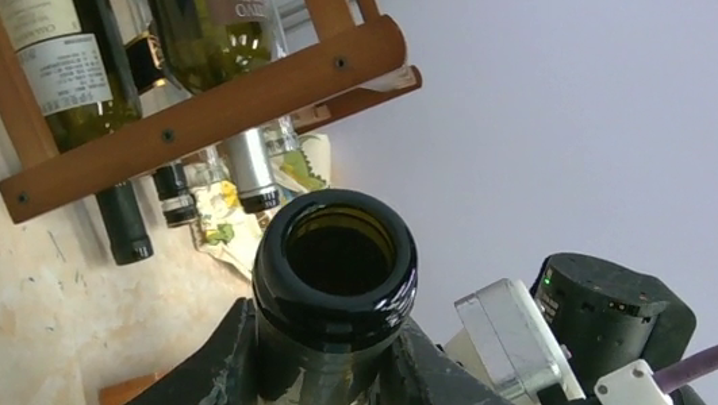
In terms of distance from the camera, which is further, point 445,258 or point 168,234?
point 445,258

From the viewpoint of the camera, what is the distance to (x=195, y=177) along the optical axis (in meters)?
0.609

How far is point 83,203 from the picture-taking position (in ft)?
1.446

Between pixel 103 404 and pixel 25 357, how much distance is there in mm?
69

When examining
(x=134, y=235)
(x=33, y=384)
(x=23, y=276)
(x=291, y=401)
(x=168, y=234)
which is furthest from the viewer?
(x=168, y=234)

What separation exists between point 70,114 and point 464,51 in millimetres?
581

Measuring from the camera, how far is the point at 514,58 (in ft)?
2.681

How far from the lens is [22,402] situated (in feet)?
1.044

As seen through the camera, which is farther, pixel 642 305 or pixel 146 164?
pixel 146 164

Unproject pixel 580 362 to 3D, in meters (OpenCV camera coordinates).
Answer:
(0.107, 0.078, 0.284)

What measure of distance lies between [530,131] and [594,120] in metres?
0.079

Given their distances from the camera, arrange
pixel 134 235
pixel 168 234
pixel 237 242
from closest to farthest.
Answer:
pixel 134 235 → pixel 168 234 → pixel 237 242

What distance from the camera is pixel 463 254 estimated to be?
0.796 m

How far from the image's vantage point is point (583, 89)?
2.600 ft

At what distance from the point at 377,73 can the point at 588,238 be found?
542 mm

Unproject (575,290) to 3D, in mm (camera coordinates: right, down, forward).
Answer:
(103, 43, 284)

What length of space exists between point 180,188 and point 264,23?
19.1 centimetres

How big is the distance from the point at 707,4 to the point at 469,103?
0.314m

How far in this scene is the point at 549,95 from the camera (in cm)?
80.1

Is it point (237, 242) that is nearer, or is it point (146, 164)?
point (146, 164)

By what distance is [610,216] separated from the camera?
2.511ft

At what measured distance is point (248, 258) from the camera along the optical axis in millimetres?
662

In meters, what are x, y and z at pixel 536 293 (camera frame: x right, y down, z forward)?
(0.091, 0.047, 0.304)
